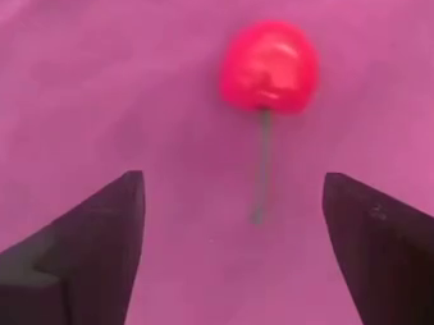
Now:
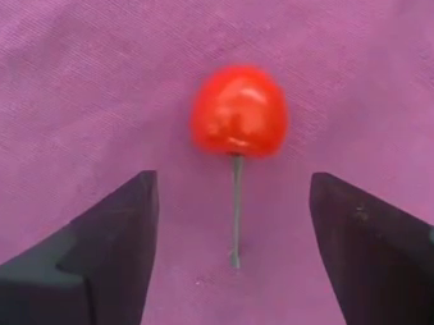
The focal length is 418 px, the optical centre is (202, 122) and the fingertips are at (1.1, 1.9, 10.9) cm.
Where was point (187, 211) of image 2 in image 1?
[211, 162]
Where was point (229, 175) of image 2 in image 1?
[257, 128]
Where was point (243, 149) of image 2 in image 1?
[273, 101]
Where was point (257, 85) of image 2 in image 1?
[289, 40]
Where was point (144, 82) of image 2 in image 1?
[173, 32]
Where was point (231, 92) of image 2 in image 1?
[262, 46]
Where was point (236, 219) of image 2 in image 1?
[259, 173]
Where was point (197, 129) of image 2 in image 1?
[227, 81]
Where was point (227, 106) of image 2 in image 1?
[258, 60]
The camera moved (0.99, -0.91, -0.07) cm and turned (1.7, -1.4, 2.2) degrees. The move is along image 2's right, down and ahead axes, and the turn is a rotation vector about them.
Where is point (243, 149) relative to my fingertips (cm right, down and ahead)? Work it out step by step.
In image 1: (273, 101)
Lens distortion: small
Without the rotation = (273, 101) rotated by (-1.7, 1.4, -2.2) degrees = (283, 110)
Parallax in x = 283 − 243 = 40 px
Pixels from centre = 283 − 202 = 81 px
Depth = (focal length × move right − pixels from centre × move ahead) ÷ parallax = (418 × 0.99 − 81 × (-0.07)) ÷ 40 = (413.82 − (-5.67)) ÷ 40 = 419.49 ÷ 40 = 10.5 cm
Right of the camera = (x − centre x) × depth ÷ focal length = (243 − 202) × 10.5 ÷ 418 = 1.0 cm
Down from the camera = (y − centre y) × depth ÷ focal length = (149 − 122) × 10.5 ÷ 418 = 0.7 cm
Offset = (right, down, depth) − fingertips = (1.0, 0.7, 10.5) − (1.1, 1.9, 10.9) = (-0.1, -1.2, -0.4) cm
Between the fingers? maybe
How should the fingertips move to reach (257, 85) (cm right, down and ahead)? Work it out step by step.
In image 1: (289, 40)
Lens distortion: small
Without the rotation = (289, 40) rotated by (-1.7, 1.4, -2.2) degrees = (296, 49)
Parallax in x = 296 − 257 = 39 px
Pixels from centre = 296 − 202 = 94 px
Depth = (focal length × move right − pixels from centre × move ahead) ÷ parallax = (418 × 0.99 − 94 × (-0.07)) ÷ 39 = (413.82 − (-6.58)) ÷ 39 = 420.4 ÷ 39 = 10.8 cm
Right of the camera = (x − centre x) × depth ÷ focal length = (257 − 202) × 10.8 ÷ 418 = 1.4 cm
Down from the camera = (y − centre y) × depth ÷ focal length = (85 − 122) × 10.8 ÷ 418 = -1.0 cm
Offset = (right, down, depth) − fingertips = (1.4, -1.0, 10.8) − (1.1, 1.9, 10.9) = (0.3, -2.9, -0.1) cm
Between the fingers? no
